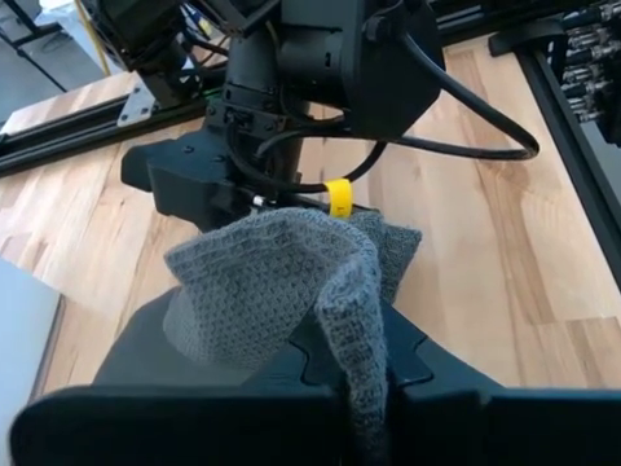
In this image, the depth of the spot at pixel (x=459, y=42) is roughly 42 cm.
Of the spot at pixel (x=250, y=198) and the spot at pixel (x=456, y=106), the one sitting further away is the spot at pixel (x=456, y=106).
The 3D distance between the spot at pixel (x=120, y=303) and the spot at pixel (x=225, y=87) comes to 23 cm.
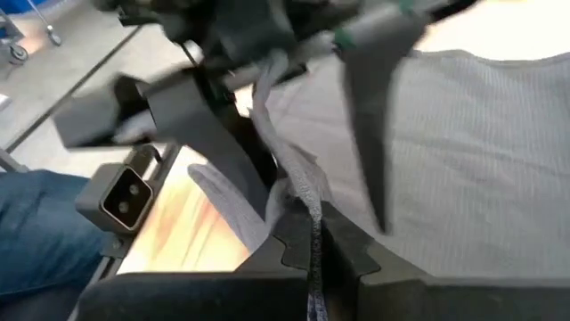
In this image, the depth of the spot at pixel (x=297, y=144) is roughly 30 cm.
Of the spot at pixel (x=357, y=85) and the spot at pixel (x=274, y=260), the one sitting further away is the spot at pixel (x=357, y=85).
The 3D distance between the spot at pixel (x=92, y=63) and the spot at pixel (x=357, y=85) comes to 287 cm.
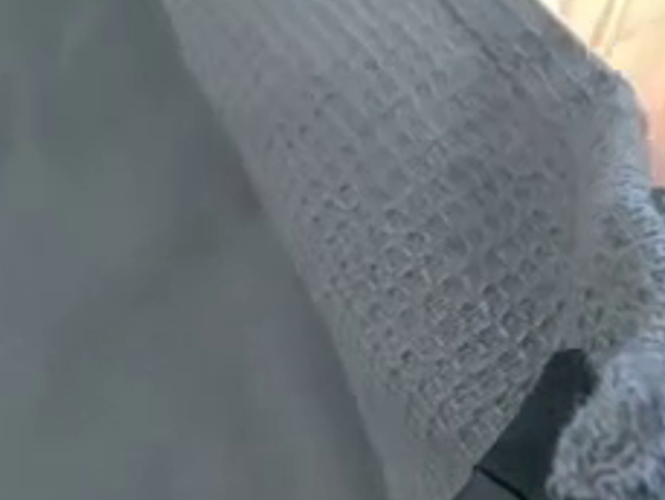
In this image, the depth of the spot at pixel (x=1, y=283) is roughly 25 cm.
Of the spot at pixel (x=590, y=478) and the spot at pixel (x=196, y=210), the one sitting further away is the spot at pixel (x=196, y=210).
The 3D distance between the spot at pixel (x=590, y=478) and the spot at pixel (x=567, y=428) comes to 1 cm.
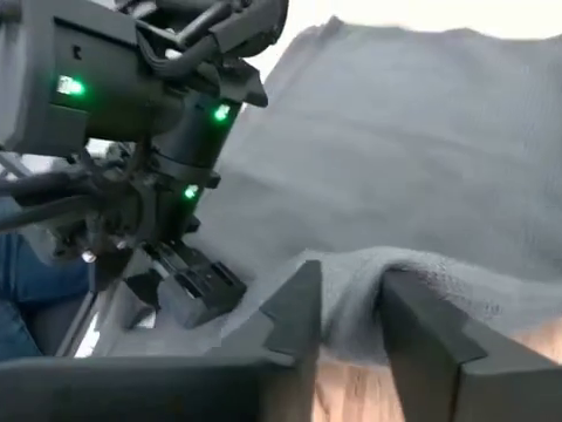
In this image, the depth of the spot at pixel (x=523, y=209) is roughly 27 cm.
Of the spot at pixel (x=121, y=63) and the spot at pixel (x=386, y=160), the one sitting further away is the spot at pixel (x=386, y=160).
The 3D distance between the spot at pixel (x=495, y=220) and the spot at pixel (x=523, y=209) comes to 2 cm.
